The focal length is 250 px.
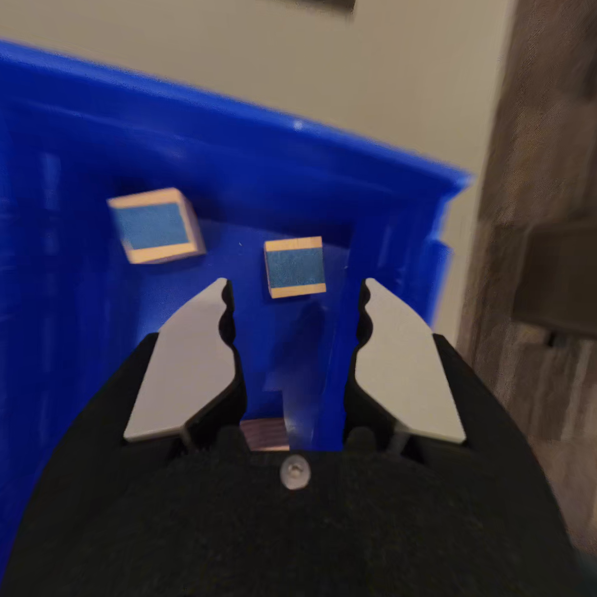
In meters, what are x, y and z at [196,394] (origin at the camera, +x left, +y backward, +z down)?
(0.028, -0.068, 0.026)

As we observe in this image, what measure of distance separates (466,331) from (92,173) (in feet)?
4.19

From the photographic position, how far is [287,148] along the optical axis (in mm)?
116

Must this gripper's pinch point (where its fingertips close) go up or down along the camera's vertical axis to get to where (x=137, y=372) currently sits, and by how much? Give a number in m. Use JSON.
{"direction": "down", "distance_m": 0.031}

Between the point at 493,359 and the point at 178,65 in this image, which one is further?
the point at 493,359

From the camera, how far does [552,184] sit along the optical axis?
3.415ft

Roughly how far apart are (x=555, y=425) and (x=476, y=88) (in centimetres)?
170.2

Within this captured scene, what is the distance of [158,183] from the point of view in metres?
0.17

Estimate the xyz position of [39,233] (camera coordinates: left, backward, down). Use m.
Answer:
(0.133, -0.128, -0.033)

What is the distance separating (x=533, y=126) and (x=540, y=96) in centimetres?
10.7

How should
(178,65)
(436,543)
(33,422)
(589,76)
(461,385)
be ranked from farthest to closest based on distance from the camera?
(589,76), (178,65), (33,422), (461,385), (436,543)

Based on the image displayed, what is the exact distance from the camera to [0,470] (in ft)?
0.41

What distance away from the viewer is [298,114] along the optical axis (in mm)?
196

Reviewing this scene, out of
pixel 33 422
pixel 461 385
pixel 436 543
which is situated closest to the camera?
pixel 436 543

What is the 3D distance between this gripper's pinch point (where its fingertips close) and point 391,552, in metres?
0.12

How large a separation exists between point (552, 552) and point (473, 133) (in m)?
0.28

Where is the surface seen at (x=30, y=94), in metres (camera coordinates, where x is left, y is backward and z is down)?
(0.105, -0.098, -0.080)

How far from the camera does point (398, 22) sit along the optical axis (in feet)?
0.65

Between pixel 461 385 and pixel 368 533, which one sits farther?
pixel 461 385

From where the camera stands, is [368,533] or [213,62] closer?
[368,533]

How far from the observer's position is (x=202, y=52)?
179 millimetres

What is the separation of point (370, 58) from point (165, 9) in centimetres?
15.0

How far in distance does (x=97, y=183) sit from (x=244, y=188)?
0.09m

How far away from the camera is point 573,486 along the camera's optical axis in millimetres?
1299

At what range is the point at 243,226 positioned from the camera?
0.20 metres

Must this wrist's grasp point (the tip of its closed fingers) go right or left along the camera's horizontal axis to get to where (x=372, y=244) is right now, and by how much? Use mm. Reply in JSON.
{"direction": "right", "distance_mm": 54}

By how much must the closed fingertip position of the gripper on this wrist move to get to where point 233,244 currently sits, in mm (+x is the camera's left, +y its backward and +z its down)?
(52, -58, -33)
